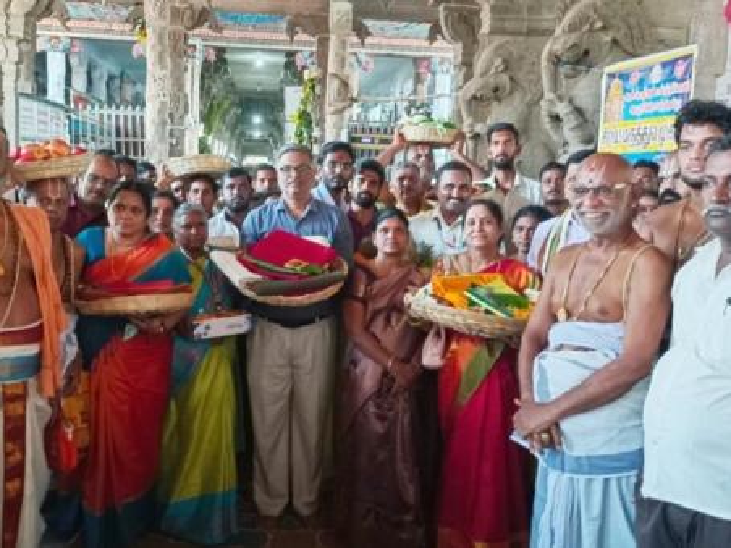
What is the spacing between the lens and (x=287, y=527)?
325 cm

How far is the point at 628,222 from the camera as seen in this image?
2.08m

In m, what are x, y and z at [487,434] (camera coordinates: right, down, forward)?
(0.48, 0.64, 2.68)

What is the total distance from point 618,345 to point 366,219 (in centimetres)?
216

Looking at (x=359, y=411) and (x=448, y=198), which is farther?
(x=448, y=198)

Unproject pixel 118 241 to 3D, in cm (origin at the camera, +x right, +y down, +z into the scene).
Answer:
(-106, -14, 281)

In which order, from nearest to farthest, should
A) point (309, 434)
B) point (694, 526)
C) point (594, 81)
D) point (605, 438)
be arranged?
point (694, 526) → point (605, 438) → point (309, 434) → point (594, 81)

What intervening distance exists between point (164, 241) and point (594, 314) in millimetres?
1768

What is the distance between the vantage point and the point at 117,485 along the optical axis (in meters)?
2.78

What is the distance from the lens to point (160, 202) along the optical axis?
3.27 metres

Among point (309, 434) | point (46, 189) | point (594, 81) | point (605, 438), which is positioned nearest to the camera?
point (605, 438)

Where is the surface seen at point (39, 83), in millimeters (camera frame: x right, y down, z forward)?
(-7999, -4685, 15978)

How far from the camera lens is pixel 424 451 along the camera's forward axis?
3.01m

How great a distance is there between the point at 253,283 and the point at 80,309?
27.7 inches

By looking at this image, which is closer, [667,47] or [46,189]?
[46,189]

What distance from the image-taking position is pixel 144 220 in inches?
111

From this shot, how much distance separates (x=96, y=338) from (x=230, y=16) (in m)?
13.5

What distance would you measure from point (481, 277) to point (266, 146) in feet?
118

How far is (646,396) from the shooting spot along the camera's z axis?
201cm

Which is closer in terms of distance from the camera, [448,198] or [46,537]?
[46,537]

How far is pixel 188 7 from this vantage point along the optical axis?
1063cm

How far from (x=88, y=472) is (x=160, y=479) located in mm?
398

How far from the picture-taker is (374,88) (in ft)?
72.8
